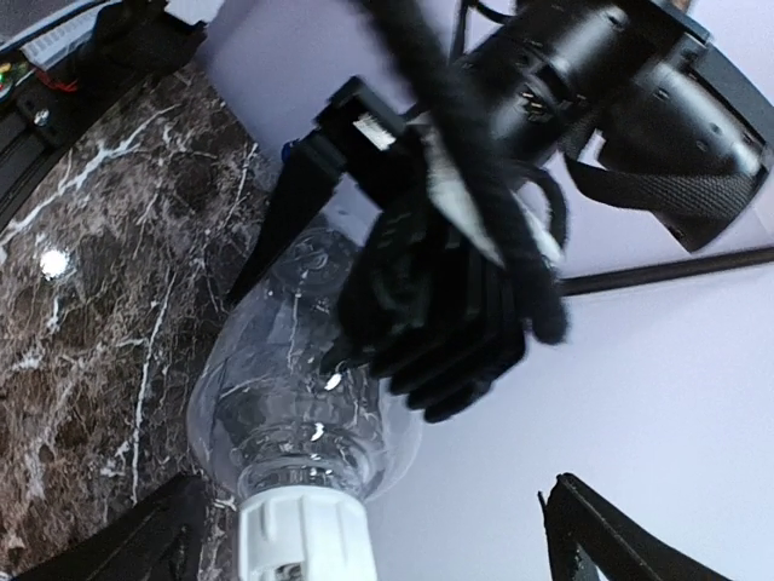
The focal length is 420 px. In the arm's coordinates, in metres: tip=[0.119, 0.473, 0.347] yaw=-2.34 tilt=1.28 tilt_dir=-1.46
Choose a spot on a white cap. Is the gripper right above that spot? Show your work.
White cap: at (302, 533)
Going straight down, the gripper lands at: (2, 424)
Gap right in the image ≈ -0.027 m, ignoring height (the point only appears right of the landing spot because of the viewpoint)
Gap up in the image ≈ -0.004 m
Image right, in the arm's axes = (cos(yaw), sin(yaw)) = (cos(-2.34), sin(-2.34)) = (-0.696, -0.718)
Image up, in the arm's axes = (-sin(yaw), cos(yaw)) = (0.718, -0.696)
Move = gap right * image right + gap up * image up = -0.027 * (-0.696, -0.718) + (-0.004) * (0.718, -0.696) = (0.016, 0.022) m
Goal = tip + move = (0.119, 0.473) + (0.016, 0.022) = (0.135, 0.495) m
Distance to move = sqrt(0.016^2 + 0.022^2) = 0.027 m
Lined up (within 0.02 m)? 0.027 >= 0.02, so no
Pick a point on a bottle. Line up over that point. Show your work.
Bottle: at (305, 444)
Going straight down, the gripper lands at: (2, 424)
Gap right in the image ≈ -0.017 m, ignoring height (the point only appears right of the landing spot because of the viewpoint)
Gap up in the image ≈ 0.014 m, ignoring height (the point only appears below the landing spot because of the viewpoint)
Image right, in the arm's axes = (cos(yaw), sin(yaw)) = (cos(-2.34), sin(-2.34)) = (-0.696, -0.718)
Image up, in the arm's axes = (-sin(yaw), cos(yaw)) = (0.718, -0.696)
Move = gap right * image right + gap up * image up = -0.017 * (-0.696, -0.718) + 0.014 * (0.718, -0.696) = (0.022, 0.002) m
Goal = tip + move = (0.119, 0.473) + (0.022, 0.002) = (0.141, 0.475) m
Distance to move = sqrt(0.022^2 + 0.002^2) = 0.022 m
Lined up before moving (within 0.02 m)? 0.022 >= 0.02, so no
